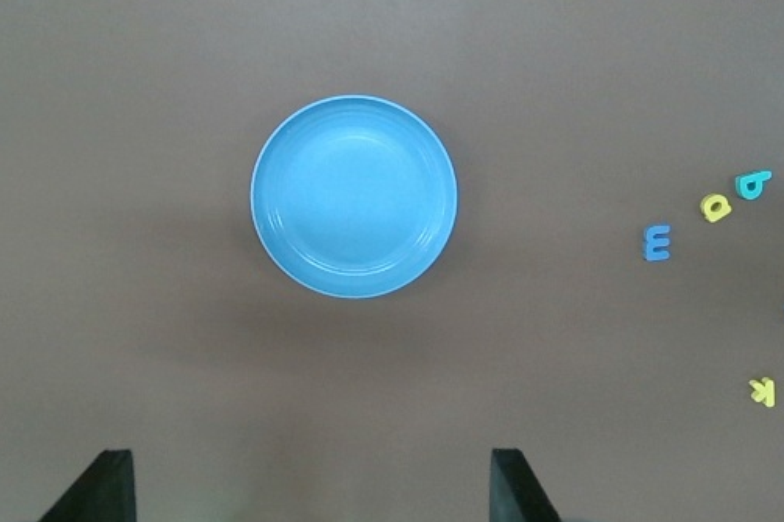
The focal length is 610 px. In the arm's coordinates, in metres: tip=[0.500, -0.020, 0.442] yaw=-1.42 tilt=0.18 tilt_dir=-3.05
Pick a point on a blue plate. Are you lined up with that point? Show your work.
Blue plate: pixel (353, 184)
Going straight down, the gripper lands at: (346, 177)
Gap right in the image ≈ 0.007 m
Gap up in the image ≈ -0.007 m
Image right, in the arm's axes = (cos(yaw), sin(yaw)) = (cos(-1.42), sin(-1.42)) = (0.150, -0.989)
Image up, in the arm's axes = (-sin(yaw), cos(yaw)) = (0.989, 0.150)
Move = gap right × image right + gap up × image up = 0.007 × (0.150, -0.989) + (-0.007) × (0.989, 0.150) = (-0.006, -0.008) m
Goal = tip + move = (0.500, -0.020) + (-0.006, -0.008) = (0.494, -0.028) m
Distance to move = √((-0.006)² + (-0.008)²) = 0.010 m
Lined up (within 0.02 m)? 0.010 < 0.02, so yes
